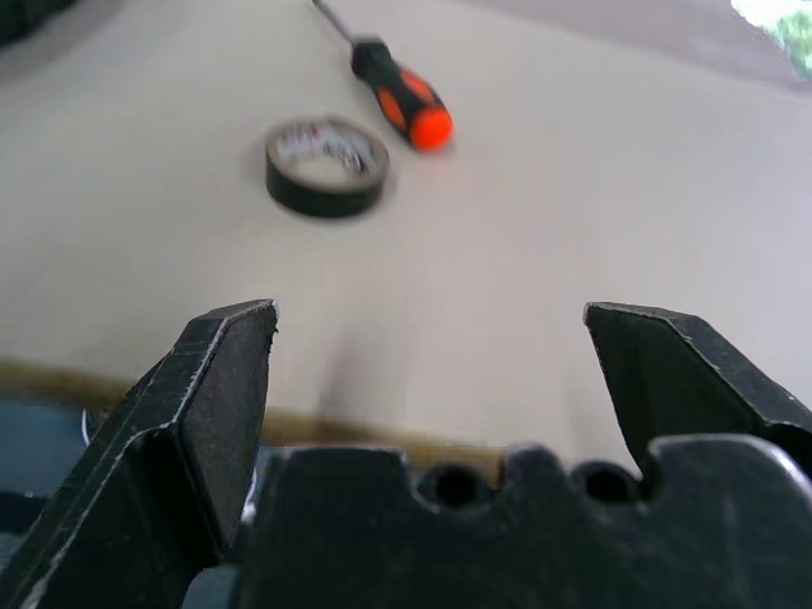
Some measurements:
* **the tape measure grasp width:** 0.049 metres
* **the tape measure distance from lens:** 0.205 metres
